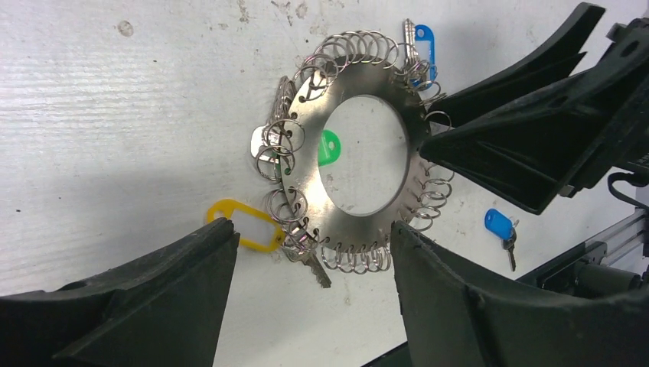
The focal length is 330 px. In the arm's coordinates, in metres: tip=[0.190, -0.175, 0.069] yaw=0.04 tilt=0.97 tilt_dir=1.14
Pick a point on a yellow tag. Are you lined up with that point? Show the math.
Yellow tag: pixel (260, 229)
Spot straight below the gripper: (258, 209)
Error right in the picture ~ 0.002 m
Error up in the picture ~ -0.012 m
Picture right, in the arm's axes = (cos(yaw), sin(yaw)) = (cos(0.04), sin(0.04)) = (0.999, 0.040)
Picture up, in the arm's axes = (-sin(yaw), cos(yaw)) = (-0.040, 0.999)
Move = error right * picture right + error up * picture up = 0.002 * (0.999, 0.040) + (-0.012) * (-0.040, 0.999) = (0.002, -0.012) m
Target = tip + move = (0.190, -0.175) + (0.002, -0.012) = (0.192, -0.187) m
Length of the move = sqrt(0.002**2 + (-0.012)**2) = 0.012 m
Lined up (within 0.02 m)? 0.012 < 0.02, so yes
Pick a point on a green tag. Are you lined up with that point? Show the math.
Green tag: pixel (330, 141)
Spot straight below the gripper: (258, 209)
Error right in the picture ~ 0.050 m
Error up in the picture ~ 0.043 m
Picture right, in the arm's axes = (cos(yaw), sin(yaw)) = (cos(0.04), sin(0.04)) = (0.999, 0.040)
Picture up, in the arm's axes = (-sin(yaw), cos(yaw)) = (-0.040, 0.999)
Move = error right * picture right + error up * picture up = 0.050 * (0.999, 0.040) + 0.043 * (-0.040, 0.999) = (0.048, 0.045) m
Target = tip + move = (0.190, -0.175) + (0.048, 0.045) = (0.238, -0.130) m
Length of the move = sqrt(0.048**2 + 0.045**2) = 0.066 m
Lined up (within 0.02 m)? 0.066 >= 0.02, so no
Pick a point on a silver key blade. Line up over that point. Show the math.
Silver key blade: pixel (309, 261)
Spot straight below the gripper: (258, 209)
Error right in the picture ~ 0.037 m
Error up in the picture ~ -0.037 m
Picture right, in the arm's axes = (cos(yaw), sin(yaw)) = (cos(0.04), sin(0.04)) = (0.999, 0.040)
Picture up, in the arm's axes = (-sin(yaw), cos(yaw)) = (-0.040, 0.999)
Move = error right * picture right + error up * picture up = 0.037 * (0.999, 0.040) + (-0.037) * (-0.040, 0.999) = (0.038, -0.035) m
Target = tip + move = (0.190, -0.175) + (0.038, -0.035) = (0.228, -0.210) m
Length of the move = sqrt(0.038**2 + (-0.035)**2) = 0.052 m
Lined up before the move (within 0.02 m)? 0.052 >= 0.02, so no
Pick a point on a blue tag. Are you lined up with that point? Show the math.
Blue tag: pixel (499, 225)
Spot straight below the gripper: (258, 209)
Error right in the picture ~ 0.259 m
Error up in the picture ~ -0.032 m
Picture right, in the arm's axes = (cos(yaw), sin(yaw)) = (cos(0.04), sin(0.04)) = (0.999, 0.040)
Picture up, in the arm's axes = (-sin(yaw), cos(yaw)) = (-0.040, 0.999)
Move = error right * picture right + error up * picture up = 0.259 * (0.999, 0.040) + (-0.032) * (-0.040, 0.999) = (0.260, -0.022) m
Target = tip + move = (0.190, -0.175) + (0.260, -0.022) = (0.450, -0.197) m
Length of the move = sqrt(0.260**2 + (-0.022)**2) = 0.261 m
Lined up (within 0.02 m)? 0.261 >= 0.02, so no
